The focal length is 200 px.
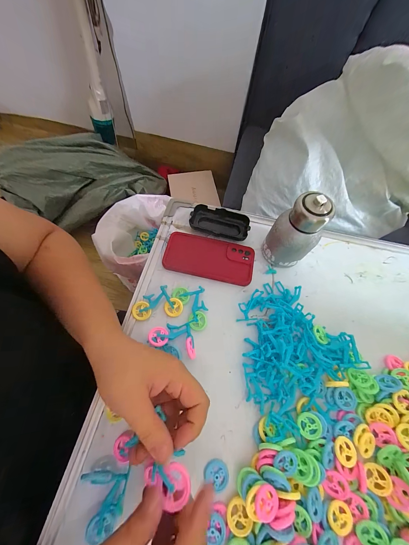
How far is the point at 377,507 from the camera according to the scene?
244 millimetres

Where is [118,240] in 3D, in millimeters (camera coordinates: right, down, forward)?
(-242, -91, 578)

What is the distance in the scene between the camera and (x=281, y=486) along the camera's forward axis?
23.1 cm

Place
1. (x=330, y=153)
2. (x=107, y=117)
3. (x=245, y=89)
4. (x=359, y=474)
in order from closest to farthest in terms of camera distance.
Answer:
(x=359, y=474) → (x=330, y=153) → (x=245, y=89) → (x=107, y=117)

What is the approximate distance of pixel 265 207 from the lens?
0.582m

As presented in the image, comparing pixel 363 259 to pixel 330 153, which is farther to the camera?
pixel 330 153

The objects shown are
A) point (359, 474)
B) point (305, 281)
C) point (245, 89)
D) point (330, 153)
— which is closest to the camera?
point (359, 474)

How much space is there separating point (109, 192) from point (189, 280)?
704mm

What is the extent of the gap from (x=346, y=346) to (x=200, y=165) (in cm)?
101.8

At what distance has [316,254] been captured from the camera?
1.311 ft

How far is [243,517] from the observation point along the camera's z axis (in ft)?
0.769

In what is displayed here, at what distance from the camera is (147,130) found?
3.119 feet

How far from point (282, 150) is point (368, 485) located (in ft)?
2.186

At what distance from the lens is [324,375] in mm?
295

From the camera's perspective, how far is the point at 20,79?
3.301ft

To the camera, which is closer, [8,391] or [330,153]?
[8,391]

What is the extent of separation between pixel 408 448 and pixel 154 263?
1.421 ft

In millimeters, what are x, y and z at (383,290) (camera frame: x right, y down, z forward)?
(327, 33, 374)

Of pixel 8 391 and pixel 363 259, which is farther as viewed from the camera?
pixel 363 259

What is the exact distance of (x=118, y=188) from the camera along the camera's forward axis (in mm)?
879

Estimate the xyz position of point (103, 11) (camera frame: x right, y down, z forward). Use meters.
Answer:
(-0.310, -0.800, 0.627)

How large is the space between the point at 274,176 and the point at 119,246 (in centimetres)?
48.9

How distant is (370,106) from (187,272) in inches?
21.89
